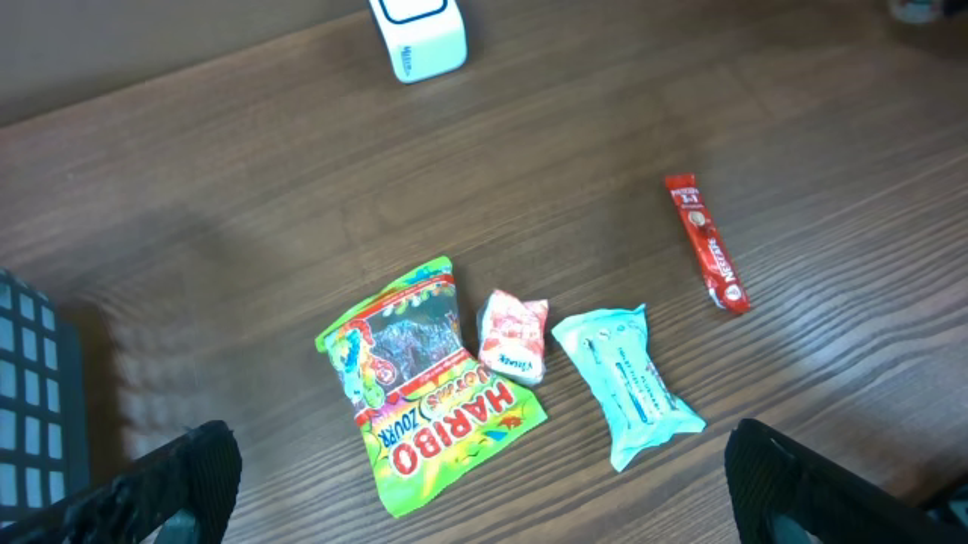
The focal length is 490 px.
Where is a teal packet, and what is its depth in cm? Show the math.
Position in the image: (602, 334)
Edges: (593, 312), (659, 444)
Size in pixels = √((659 − 593)² + (444 − 312)²) = 148 px
Physical size ≈ 11.6 cm
Distance from the camera = focal length × physical size ÷ size in pixels = 490 × 11.6 ÷ 148 = 38.4 cm
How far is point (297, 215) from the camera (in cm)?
50.1
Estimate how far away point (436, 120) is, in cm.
55.1
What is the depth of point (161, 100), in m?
0.575
